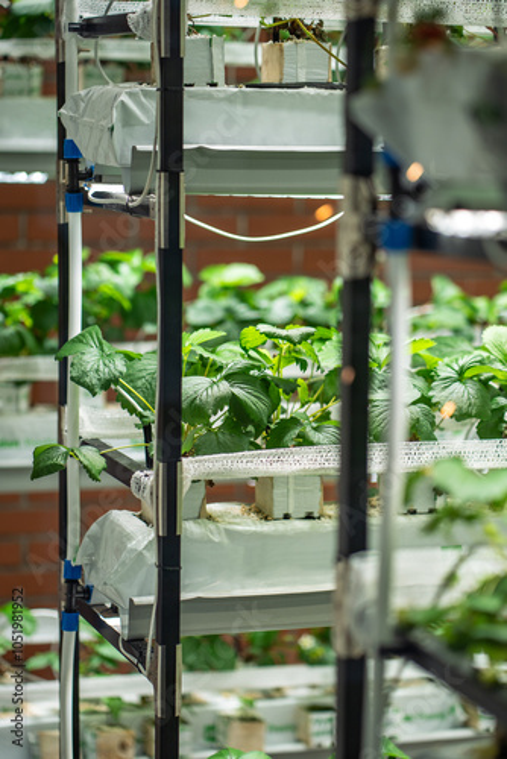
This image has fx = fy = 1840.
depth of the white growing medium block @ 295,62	2.66 m
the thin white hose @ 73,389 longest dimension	0.52 m
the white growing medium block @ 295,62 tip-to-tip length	0.10 m
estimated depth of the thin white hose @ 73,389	2.71 m
